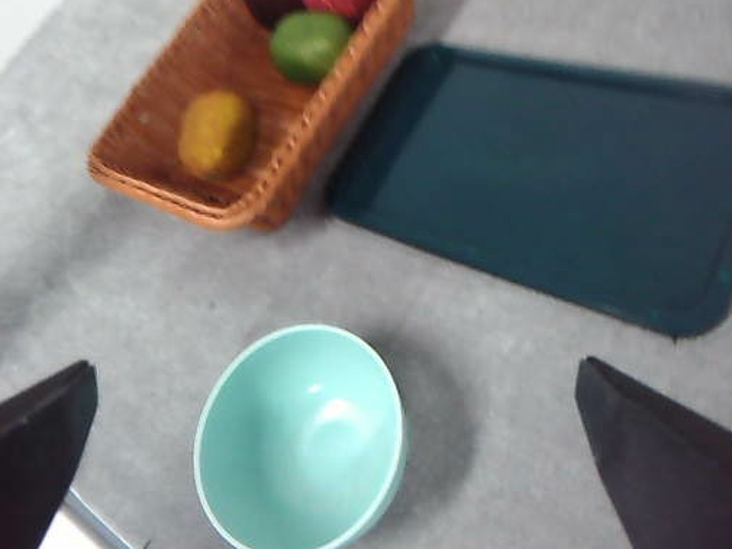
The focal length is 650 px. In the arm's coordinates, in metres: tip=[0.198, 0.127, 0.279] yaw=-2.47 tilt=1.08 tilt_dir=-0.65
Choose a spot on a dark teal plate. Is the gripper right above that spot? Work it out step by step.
Dark teal plate: at (557, 181)
Spot straight below the gripper: below the image
Gap right in the image ~ 0.044 m
Gap up in the image ~ 0.221 m
Image right, in the arm's axes = (cos(yaw), sin(yaw)) = (cos(-2.47), sin(-2.47)) = (-0.783, -0.622)
Image up, in the arm's axes = (-sin(yaw), cos(yaw)) = (0.622, -0.783)
Move = gap right * image right + gap up * image up = 0.044 * (-0.783, -0.622) + 0.221 * (0.622, -0.783) = (0.103, -0.200) m
Goal = tip + move = (0.198, 0.127) + (0.103, -0.200) = (0.301, -0.073) m
Length of the move = sqrt(0.103**2 + (-0.200)**2) = 0.225 m
Lined up (within 0.02 m)? 0.225 >= 0.02, so no
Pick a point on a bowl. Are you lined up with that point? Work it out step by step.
Bowl: at (299, 443)
Spot straight below the gripper: below the image
Gap right in the image ~ -0.134 m
Gap up in the image ~ 0.082 m
Image right, in the arm's axes = (cos(yaw), sin(yaw)) = (cos(-2.47), sin(-2.47)) = (-0.783, -0.622)
Image up, in the arm's axes = (-sin(yaw), cos(yaw)) = (0.622, -0.783)
Move = gap right * image right + gap up * image up = -0.134 * (-0.783, -0.622) + 0.082 * (0.622, -0.783) = (0.156, 0.019) m
Goal = tip + move = (0.198, 0.127) + (0.156, 0.019) = (0.354, 0.146) m
Length of the move = sqrt(0.156**2 + 0.019**2) = 0.157 m
Lined up (within 0.02 m)? 0.157 >= 0.02, so no
